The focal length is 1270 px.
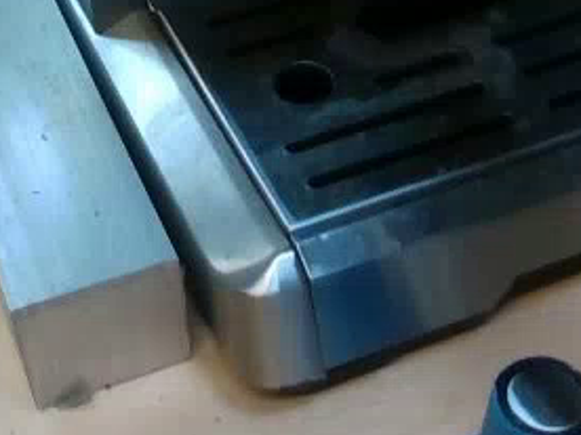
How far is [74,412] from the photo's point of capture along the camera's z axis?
384 mm

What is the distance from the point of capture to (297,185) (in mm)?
371

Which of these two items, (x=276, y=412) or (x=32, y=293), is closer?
(x=32, y=293)

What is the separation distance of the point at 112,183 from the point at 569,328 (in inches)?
5.82

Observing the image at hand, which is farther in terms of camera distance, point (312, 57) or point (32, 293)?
point (312, 57)

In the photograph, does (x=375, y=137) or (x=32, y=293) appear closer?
(x=32, y=293)

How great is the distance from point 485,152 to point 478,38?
0.160 feet

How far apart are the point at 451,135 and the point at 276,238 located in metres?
0.065

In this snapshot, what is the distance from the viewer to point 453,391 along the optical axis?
1.280 ft

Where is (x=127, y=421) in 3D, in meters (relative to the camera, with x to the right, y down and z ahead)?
(-0.049, 0.062, 0.382)

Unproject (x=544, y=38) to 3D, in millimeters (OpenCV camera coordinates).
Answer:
(79, -56, 411)

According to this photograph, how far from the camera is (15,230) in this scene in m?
0.366

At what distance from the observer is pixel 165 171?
1.244ft

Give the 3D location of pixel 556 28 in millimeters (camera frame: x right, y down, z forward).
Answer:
(83, -60, 414)

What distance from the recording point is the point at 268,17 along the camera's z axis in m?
0.421

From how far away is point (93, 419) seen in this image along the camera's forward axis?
0.383 meters

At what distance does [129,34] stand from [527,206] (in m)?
0.141

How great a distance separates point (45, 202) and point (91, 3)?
8.0cm

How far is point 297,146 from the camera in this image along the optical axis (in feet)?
1.255

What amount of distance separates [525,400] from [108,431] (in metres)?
0.132

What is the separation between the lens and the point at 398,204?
36.9 cm
